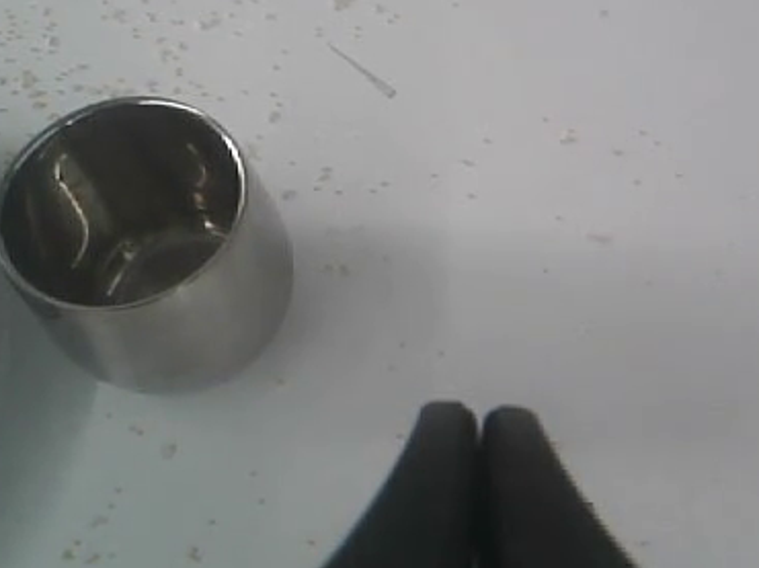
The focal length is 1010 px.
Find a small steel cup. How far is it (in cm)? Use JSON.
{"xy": [140, 240], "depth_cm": 36.5}
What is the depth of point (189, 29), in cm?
43.8
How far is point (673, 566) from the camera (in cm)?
31.9
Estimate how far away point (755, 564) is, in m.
0.32
